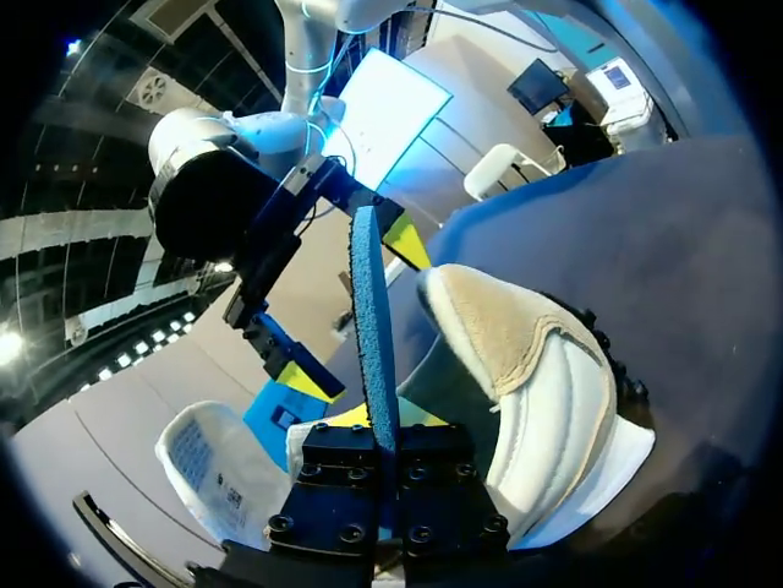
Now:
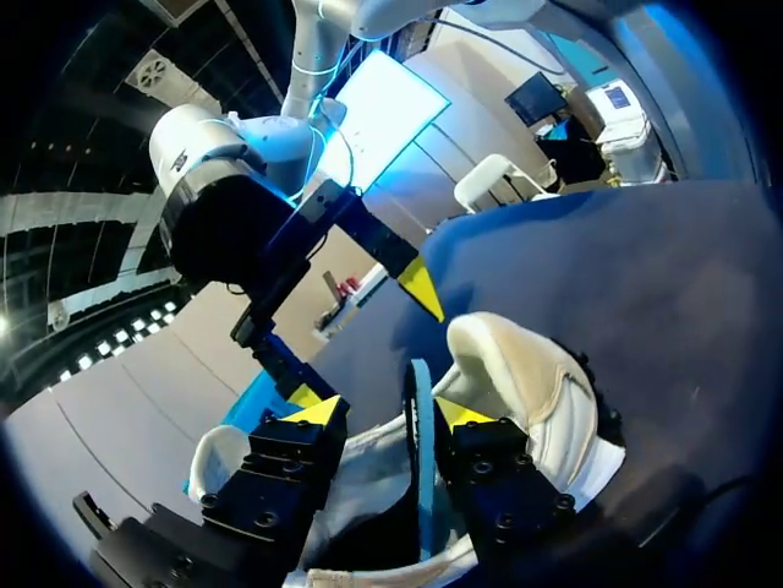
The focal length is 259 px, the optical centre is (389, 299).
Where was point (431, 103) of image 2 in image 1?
[433, 97]
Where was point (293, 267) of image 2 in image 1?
[281, 244]
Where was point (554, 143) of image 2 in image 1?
[560, 130]
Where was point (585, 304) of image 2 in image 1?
[597, 272]
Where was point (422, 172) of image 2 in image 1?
[432, 167]
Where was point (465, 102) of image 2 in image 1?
[467, 94]
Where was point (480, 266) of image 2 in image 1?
[489, 249]
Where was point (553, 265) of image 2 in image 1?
[561, 237]
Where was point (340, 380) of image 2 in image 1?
[351, 375]
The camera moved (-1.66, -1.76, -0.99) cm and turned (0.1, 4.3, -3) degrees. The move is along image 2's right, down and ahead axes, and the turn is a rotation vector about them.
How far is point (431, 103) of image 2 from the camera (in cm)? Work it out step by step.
Same point in image 1: (433, 97)
Lens distortion: too large to triangulate
Depth by eye: about 127.2 cm
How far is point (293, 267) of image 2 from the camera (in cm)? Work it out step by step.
Same point in image 1: (281, 244)
Lens distortion: too large to triangulate
Depth by eye: about 16.1 cm
